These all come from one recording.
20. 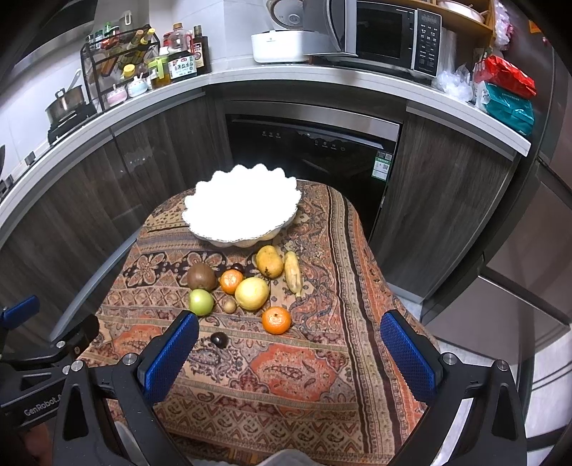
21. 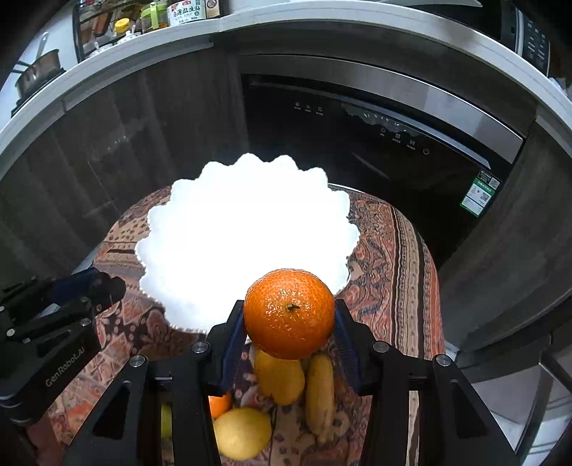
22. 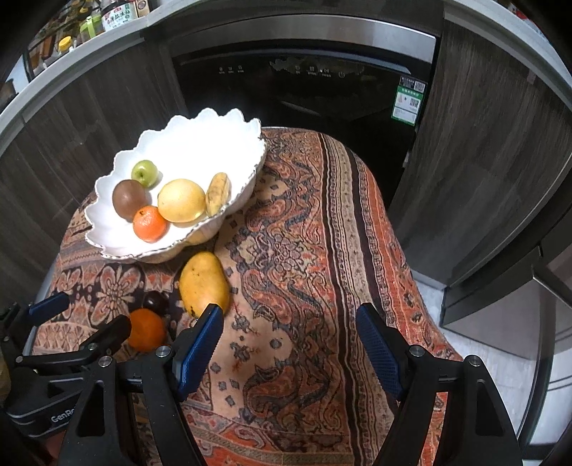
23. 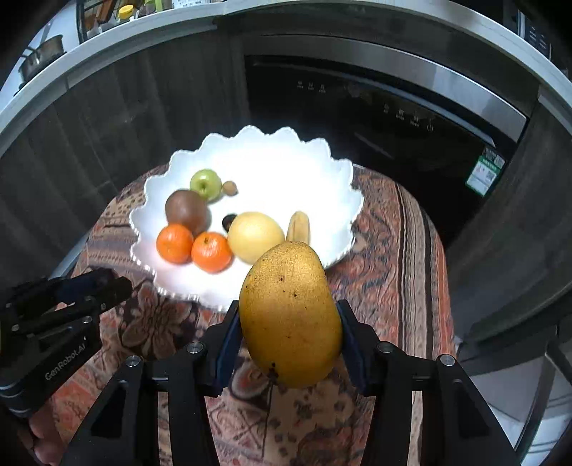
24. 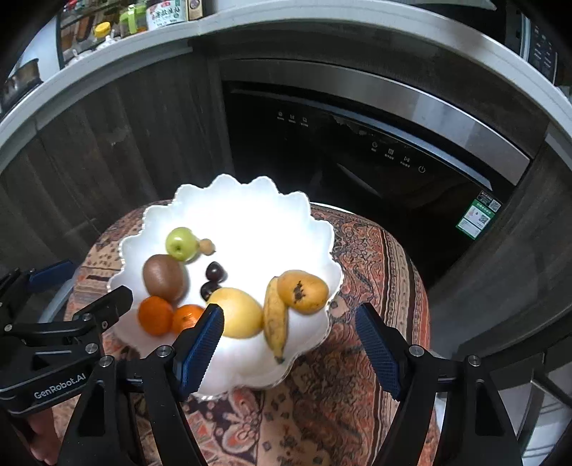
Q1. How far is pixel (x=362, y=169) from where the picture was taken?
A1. Pixel (x=362, y=169) lies at roughly 350 millimetres from the camera.

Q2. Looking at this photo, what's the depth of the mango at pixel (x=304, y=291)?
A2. The distance between the lens and the mango at pixel (x=304, y=291) is 193 millimetres.

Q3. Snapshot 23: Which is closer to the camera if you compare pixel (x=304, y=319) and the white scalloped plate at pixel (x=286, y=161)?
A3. Pixel (x=304, y=319) and the white scalloped plate at pixel (x=286, y=161) differ in depth, and the closer of them is pixel (x=304, y=319).

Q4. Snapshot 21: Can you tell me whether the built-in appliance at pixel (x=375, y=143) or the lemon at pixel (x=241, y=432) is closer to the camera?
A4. Comparing how far the built-in appliance at pixel (x=375, y=143) and the lemon at pixel (x=241, y=432) are from the camera, the nearer is the lemon.

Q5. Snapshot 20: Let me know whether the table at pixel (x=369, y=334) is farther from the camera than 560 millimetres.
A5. No

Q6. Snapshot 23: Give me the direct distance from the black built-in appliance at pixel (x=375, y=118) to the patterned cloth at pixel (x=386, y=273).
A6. The black built-in appliance at pixel (x=375, y=118) and the patterned cloth at pixel (x=386, y=273) sit about 277 millimetres from each other.

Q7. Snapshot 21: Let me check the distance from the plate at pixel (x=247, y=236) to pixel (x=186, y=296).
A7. Measured point to point, the plate at pixel (x=247, y=236) and pixel (x=186, y=296) are 124 millimetres apart.

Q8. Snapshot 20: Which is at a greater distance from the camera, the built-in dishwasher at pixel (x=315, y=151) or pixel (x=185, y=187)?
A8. Comparing the built-in dishwasher at pixel (x=315, y=151) with pixel (x=185, y=187), the object at greater depth is pixel (x=185, y=187).

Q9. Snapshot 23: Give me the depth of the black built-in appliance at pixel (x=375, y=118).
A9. The camera sees the black built-in appliance at pixel (x=375, y=118) at a depth of 328 millimetres.

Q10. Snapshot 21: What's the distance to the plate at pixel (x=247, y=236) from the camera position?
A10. Looking through the camera, the plate at pixel (x=247, y=236) is about 319 millimetres away.

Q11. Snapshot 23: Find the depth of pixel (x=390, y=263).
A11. Pixel (x=390, y=263) sits 253 millimetres from the camera.

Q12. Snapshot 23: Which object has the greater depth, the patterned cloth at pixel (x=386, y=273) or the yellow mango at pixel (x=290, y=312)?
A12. Seen from the camera, of the patterned cloth at pixel (x=386, y=273) and the yellow mango at pixel (x=290, y=312) the further one is the patterned cloth.

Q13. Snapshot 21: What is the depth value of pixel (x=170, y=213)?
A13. The distance between the lens and pixel (x=170, y=213) is 291 millimetres.

